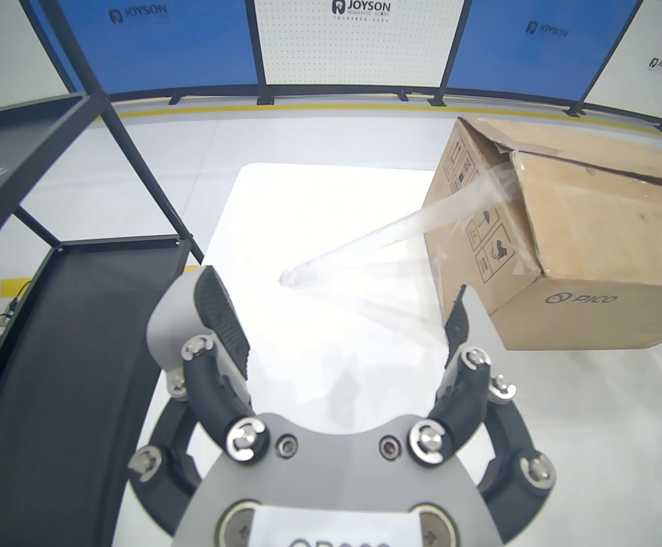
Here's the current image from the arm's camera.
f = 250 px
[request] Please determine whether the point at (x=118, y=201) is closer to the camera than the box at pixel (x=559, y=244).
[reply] no
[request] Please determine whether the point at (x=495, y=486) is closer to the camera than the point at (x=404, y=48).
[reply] yes
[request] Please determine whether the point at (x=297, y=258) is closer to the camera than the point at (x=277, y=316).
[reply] no
